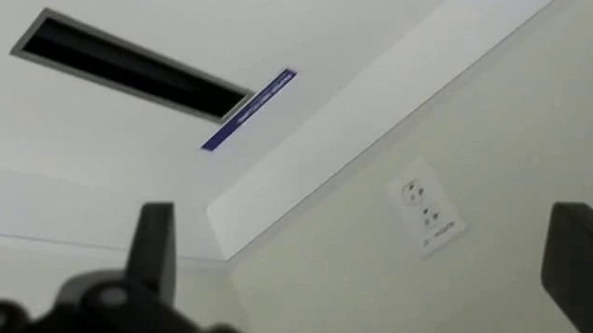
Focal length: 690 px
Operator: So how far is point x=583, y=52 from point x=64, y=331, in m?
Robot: About 0.836 meters.
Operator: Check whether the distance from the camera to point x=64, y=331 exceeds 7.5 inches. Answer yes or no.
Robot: No.
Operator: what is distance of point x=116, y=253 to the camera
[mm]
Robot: About 933 millimeters.
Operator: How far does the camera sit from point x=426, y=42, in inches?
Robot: About 37.2 inches.
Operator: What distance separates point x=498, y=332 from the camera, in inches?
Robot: About 33.5 inches.
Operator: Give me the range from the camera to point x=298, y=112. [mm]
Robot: About 1013 millimeters.
